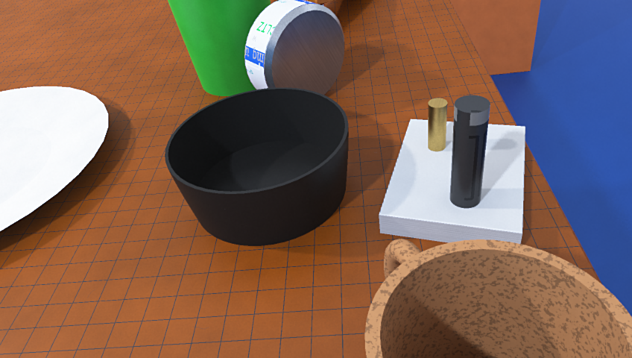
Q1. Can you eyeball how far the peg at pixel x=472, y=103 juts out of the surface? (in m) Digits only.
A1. 0.064

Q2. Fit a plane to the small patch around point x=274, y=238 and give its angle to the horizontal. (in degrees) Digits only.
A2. 81

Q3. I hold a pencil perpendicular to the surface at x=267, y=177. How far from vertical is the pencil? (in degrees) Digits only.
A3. 0

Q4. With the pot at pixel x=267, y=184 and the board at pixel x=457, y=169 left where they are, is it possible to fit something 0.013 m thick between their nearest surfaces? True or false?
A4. True.

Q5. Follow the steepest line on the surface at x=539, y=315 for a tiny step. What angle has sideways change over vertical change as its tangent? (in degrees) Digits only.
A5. 1

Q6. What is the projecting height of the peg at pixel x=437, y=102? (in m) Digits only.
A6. 0.034

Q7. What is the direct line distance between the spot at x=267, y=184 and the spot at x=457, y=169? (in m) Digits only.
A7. 0.131

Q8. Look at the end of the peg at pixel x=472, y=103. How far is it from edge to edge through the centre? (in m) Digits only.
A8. 0.017

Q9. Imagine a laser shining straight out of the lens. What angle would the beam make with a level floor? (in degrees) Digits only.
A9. 38

